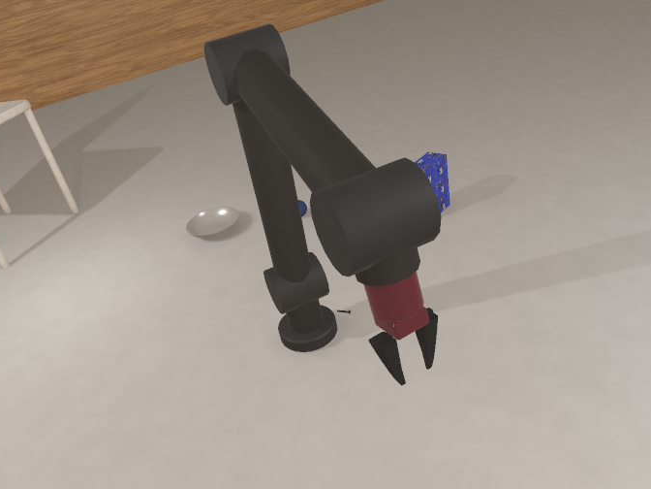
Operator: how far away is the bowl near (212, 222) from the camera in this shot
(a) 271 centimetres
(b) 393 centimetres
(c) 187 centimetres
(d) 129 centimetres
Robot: (c) 187 centimetres
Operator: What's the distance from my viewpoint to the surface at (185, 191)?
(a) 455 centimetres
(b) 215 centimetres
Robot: (b) 215 centimetres
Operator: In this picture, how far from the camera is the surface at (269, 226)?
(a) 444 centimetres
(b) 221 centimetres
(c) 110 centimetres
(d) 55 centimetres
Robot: (c) 110 centimetres
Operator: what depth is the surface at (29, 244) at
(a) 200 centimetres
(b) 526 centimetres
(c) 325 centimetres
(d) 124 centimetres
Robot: (a) 200 centimetres
